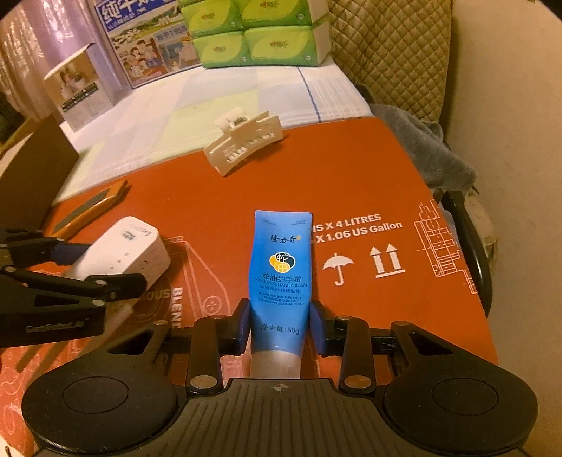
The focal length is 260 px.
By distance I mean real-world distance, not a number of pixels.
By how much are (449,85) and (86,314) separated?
3.246 ft

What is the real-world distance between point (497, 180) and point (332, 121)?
60.4 cm

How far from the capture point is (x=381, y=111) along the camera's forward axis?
0.504 metres

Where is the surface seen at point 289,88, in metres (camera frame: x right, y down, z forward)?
(0.014, -0.237, 0.354)

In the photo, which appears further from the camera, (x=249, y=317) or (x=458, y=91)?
(x=458, y=91)

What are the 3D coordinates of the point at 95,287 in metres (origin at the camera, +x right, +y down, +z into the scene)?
(-0.112, 0.027, 0.129)

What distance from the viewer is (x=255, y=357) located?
0.130m

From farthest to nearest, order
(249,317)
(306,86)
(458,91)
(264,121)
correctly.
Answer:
(458,91) > (306,86) > (264,121) > (249,317)

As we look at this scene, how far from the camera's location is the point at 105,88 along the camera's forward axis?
44.2cm

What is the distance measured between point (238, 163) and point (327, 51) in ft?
1.076

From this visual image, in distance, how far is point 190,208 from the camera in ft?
0.827

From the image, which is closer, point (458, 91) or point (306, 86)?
point (306, 86)

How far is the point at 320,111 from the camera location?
305 millimetres

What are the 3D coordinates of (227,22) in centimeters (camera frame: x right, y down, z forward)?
(-9.7, -40.7, 35.0)

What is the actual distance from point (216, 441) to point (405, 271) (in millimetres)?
178

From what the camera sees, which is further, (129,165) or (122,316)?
(129,165)

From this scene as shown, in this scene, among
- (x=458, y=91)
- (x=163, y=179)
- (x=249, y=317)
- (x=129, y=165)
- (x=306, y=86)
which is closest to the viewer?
(x=249, y=317)

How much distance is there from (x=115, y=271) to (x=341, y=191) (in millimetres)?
202

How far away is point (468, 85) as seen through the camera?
52.0cm

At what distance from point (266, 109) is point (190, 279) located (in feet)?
0.825

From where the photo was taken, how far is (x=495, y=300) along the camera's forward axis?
603mm

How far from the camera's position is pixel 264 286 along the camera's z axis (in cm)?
15.3

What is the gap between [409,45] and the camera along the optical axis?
489 millimetres
